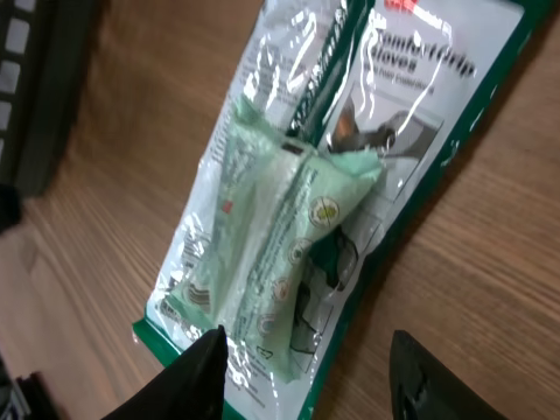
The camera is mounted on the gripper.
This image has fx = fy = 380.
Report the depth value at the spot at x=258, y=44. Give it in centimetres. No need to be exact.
21 centimetres.
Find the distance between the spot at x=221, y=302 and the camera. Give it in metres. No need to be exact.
0.18 metres.
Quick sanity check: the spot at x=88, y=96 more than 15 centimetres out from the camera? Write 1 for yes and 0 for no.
1
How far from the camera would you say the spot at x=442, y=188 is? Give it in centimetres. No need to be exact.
16 centimetres.
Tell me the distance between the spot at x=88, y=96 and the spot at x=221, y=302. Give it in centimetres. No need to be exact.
28 centimetres.
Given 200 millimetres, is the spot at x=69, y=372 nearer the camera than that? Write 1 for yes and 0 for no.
0
